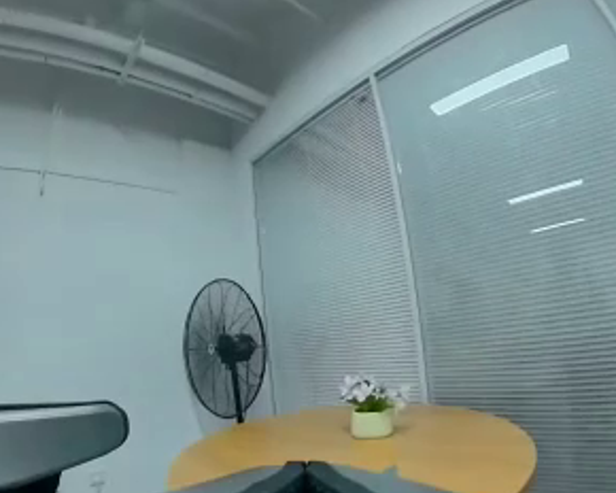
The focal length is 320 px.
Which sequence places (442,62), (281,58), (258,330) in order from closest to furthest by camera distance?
(442,62), (258,330), (281,58)

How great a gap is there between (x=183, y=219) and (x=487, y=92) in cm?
187.1

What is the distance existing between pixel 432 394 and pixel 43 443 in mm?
1387

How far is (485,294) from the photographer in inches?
44.71

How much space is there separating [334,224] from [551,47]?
4.240 ft

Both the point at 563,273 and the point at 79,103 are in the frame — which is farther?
the point at 79,103

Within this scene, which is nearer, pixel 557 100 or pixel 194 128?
pixel 557 100

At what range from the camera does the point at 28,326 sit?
1.33m

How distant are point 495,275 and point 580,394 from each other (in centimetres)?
52.8

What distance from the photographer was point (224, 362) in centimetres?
164.0

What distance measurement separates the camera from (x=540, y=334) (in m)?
0.96

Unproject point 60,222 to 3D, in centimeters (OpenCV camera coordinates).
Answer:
(-141.5, -18.6, 159.8)

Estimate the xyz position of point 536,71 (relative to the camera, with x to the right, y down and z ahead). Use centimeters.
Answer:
(89.8, -73.4, 108.4)

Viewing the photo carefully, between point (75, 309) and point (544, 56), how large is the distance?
2515 mm

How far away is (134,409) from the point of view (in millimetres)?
1531

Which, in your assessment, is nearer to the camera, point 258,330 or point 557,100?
point 557,100

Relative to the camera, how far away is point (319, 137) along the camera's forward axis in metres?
1.92

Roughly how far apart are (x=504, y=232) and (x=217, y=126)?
2.26 metres

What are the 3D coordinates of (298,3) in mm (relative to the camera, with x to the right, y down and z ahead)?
(-58, -1555, 1855)

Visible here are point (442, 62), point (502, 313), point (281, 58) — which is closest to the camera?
point (502, 313)

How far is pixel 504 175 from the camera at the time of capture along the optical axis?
1.15 metres

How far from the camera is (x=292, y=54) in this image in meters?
2.21

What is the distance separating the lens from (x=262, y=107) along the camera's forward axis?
7.717 feet
